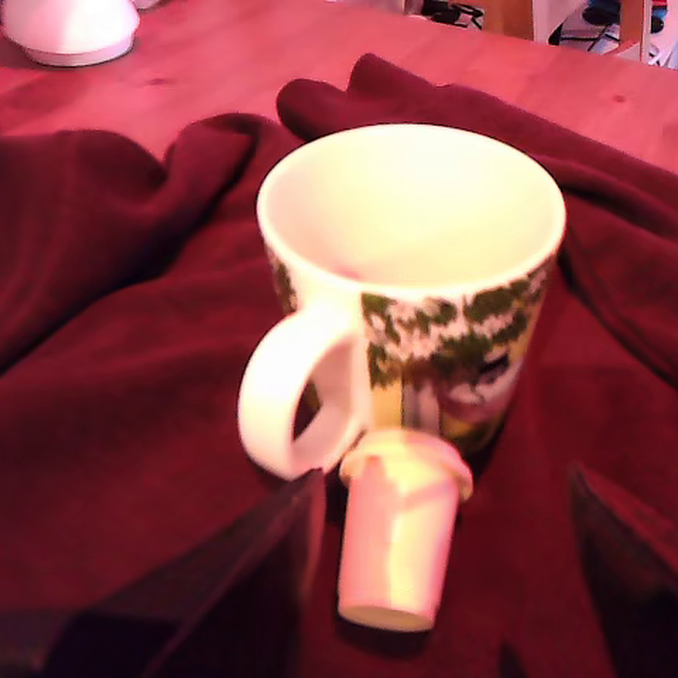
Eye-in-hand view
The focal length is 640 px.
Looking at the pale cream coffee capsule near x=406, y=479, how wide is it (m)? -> 0.028 m.
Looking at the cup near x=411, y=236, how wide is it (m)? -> 0.069 m.
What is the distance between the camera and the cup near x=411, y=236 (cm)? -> 21.6 cm.
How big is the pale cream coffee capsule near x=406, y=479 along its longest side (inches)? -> 2.0 in.
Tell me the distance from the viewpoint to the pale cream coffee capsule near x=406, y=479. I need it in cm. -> 16.6 cm.
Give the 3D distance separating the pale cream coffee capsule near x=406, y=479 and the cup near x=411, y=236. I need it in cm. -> 8.7 cm.
